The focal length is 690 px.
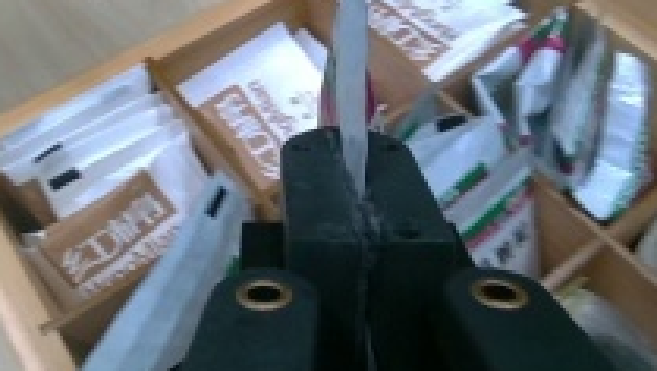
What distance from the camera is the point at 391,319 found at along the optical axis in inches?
3.11

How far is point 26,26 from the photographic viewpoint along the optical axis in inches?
13.59

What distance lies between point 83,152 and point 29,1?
18.1cm

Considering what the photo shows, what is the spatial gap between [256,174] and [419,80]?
2.53 inches

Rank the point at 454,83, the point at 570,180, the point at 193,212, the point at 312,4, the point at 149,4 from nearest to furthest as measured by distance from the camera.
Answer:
1. the point at 193,212
2. the point at 570,180
3. the point at 454,83
4. the point at 312,4
5. the point at 149,4

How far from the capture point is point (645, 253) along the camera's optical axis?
22.5 cm

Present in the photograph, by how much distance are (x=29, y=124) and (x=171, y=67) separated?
5.3 centimetres

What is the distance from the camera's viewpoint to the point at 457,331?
68 mm

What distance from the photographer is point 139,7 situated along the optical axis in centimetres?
35.4

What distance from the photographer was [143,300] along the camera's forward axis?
171 millimetres

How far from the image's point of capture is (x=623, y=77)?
22.0 centimetres

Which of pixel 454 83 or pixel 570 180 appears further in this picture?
pixel 454 83

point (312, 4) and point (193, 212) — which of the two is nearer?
point (193, 212)

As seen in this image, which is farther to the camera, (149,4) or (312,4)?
(149,4)

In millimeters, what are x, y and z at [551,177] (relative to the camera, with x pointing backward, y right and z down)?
(-206, 65, -3)

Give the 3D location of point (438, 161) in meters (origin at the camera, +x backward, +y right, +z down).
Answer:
(-0.196, 0.031, -0.007)

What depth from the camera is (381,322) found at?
0.259 ft

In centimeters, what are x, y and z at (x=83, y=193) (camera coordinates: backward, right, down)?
(-22.4, -8.2, 0.3)

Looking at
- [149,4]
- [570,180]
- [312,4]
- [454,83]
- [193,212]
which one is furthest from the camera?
[149,4]

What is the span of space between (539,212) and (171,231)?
0.382 feet

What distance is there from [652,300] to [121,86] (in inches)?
6.78

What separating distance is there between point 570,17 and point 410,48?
0.185 ft

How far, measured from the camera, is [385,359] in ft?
0.26
